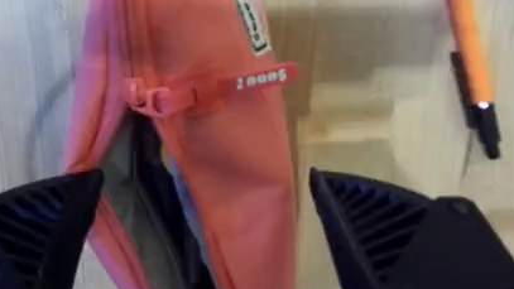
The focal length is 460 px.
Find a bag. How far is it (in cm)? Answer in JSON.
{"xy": [181, 77], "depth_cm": 18.0}
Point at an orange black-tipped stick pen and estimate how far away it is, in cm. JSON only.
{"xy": [467, 58], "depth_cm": 24.1}
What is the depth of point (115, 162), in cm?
21.5
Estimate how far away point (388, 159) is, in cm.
26.7
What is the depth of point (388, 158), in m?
0.267
